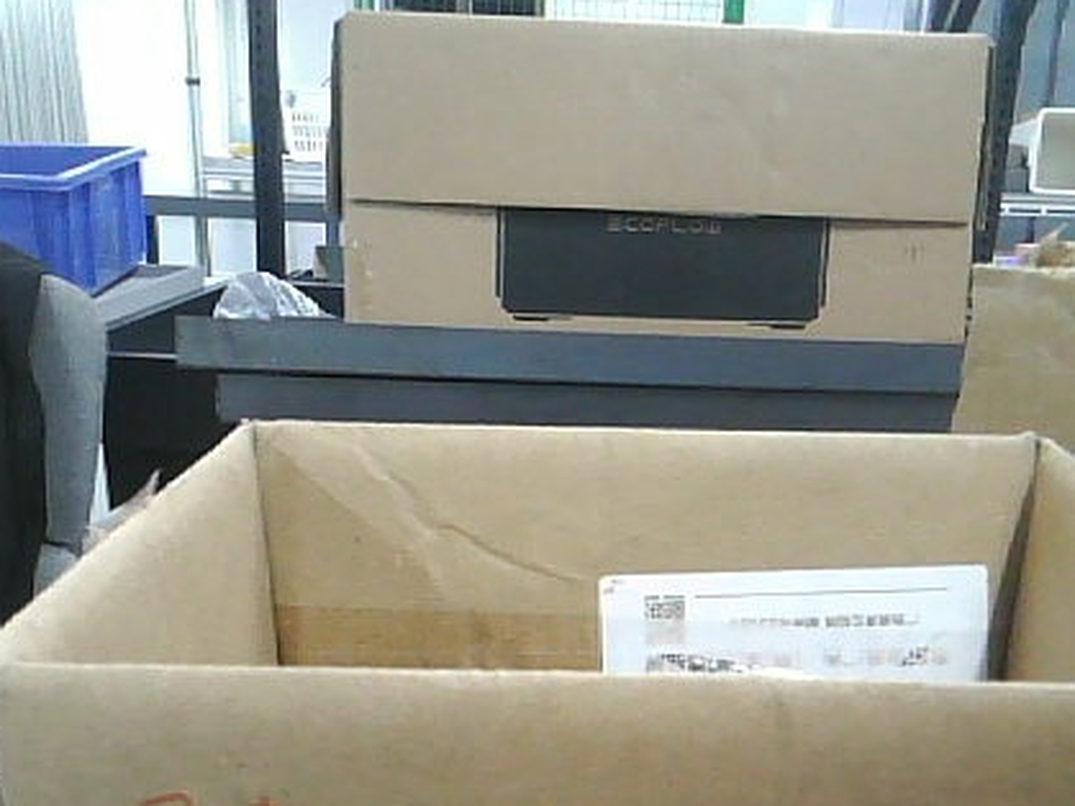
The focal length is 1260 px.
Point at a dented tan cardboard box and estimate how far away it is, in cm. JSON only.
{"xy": [542, 173], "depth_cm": 93.1}
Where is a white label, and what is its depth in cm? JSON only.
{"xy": [806, 622], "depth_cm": 35.1}
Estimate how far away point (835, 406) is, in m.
0.889
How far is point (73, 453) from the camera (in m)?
1.088
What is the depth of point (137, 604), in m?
0.256
